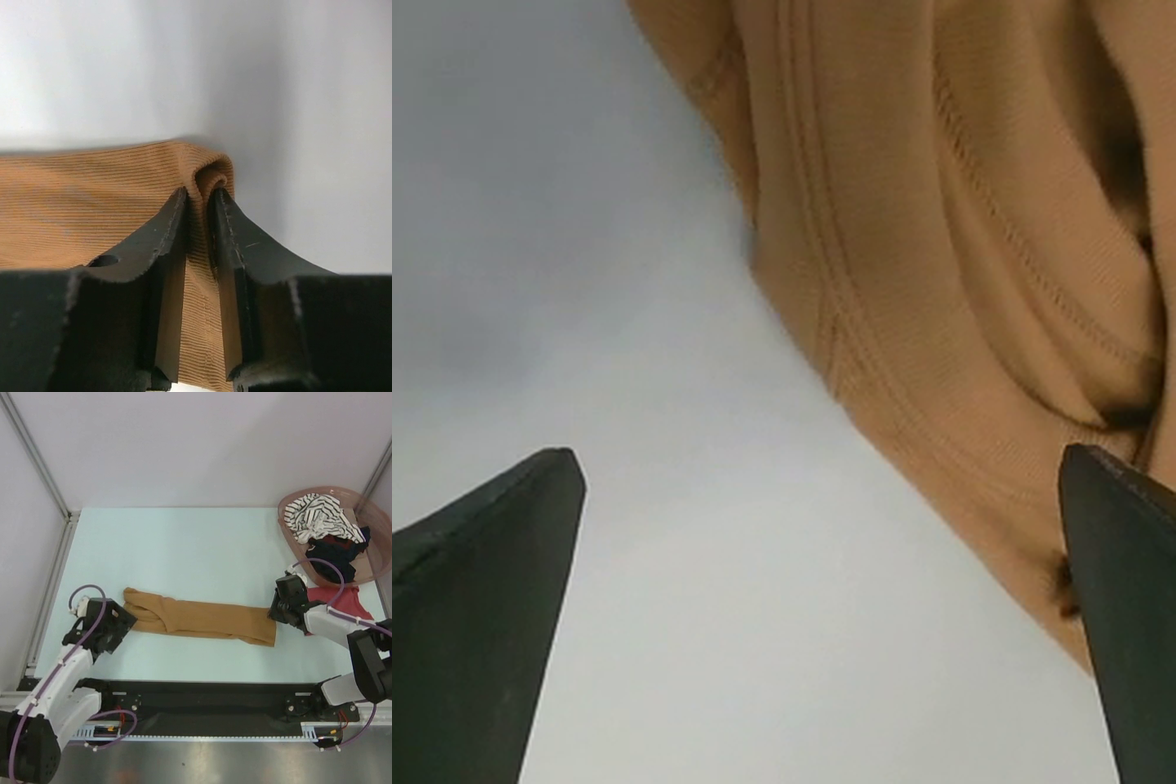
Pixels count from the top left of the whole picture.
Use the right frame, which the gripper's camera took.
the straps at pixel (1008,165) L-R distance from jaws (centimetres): 4 right
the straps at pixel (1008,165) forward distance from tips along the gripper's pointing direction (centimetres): 6
